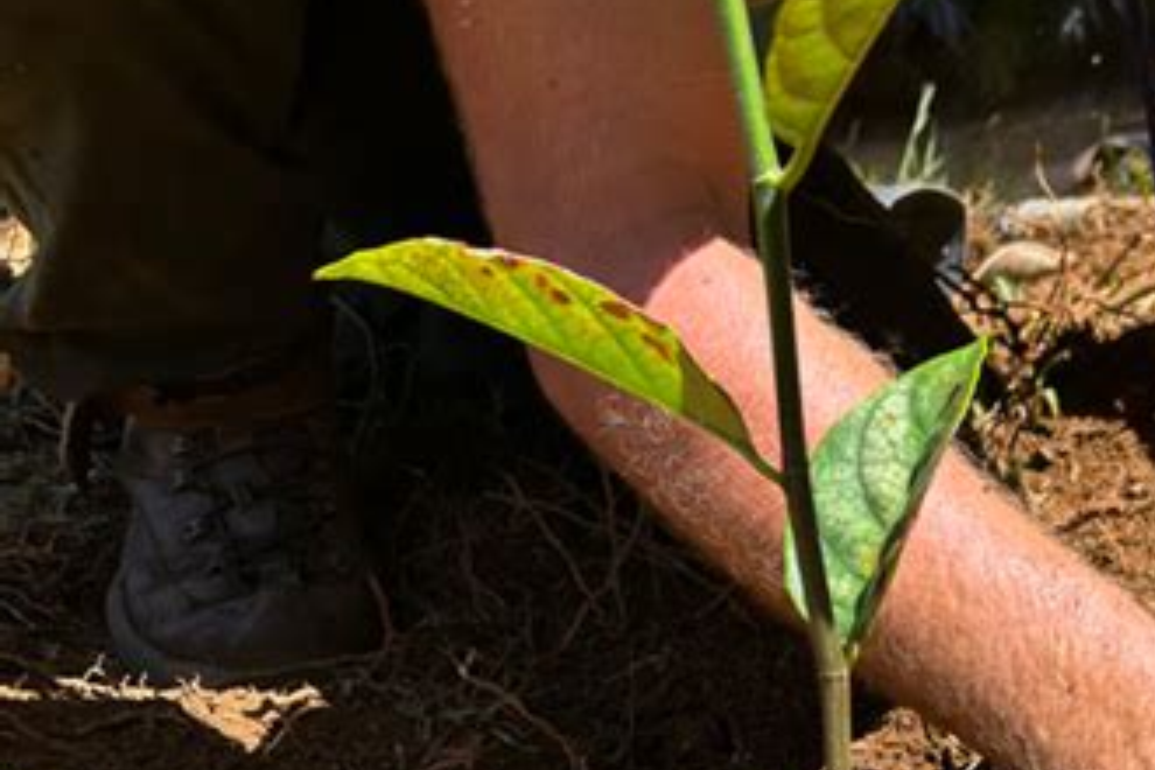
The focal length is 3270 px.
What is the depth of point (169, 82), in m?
1.36
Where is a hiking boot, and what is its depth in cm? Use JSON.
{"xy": [239, 540], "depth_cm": 144.2}
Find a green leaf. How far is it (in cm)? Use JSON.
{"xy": [558, 323], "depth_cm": 94.2}
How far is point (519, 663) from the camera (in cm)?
139.8
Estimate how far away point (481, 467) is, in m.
1.52
